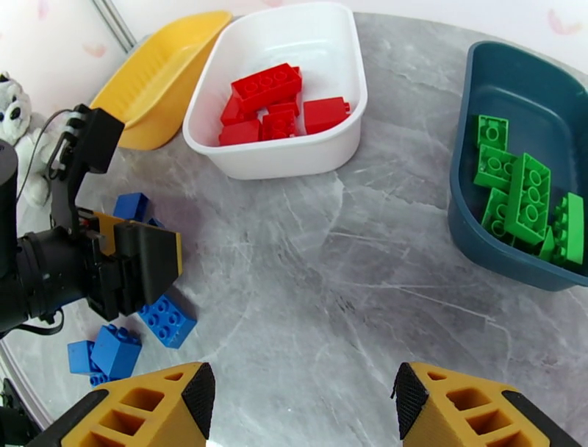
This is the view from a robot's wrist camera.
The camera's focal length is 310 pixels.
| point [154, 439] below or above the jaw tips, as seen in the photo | below |
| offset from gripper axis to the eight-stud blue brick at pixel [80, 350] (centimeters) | 21.6 left and 12.3 down |
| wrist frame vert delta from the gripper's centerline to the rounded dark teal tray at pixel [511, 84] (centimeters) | 10.8 up |
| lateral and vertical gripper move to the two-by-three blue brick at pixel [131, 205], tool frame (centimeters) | 18.4 left and 3.2 down |
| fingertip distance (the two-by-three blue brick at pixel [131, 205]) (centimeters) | 28.5 |
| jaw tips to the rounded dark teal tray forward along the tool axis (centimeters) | 24.5 |
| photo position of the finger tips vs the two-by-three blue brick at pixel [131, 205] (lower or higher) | lower |
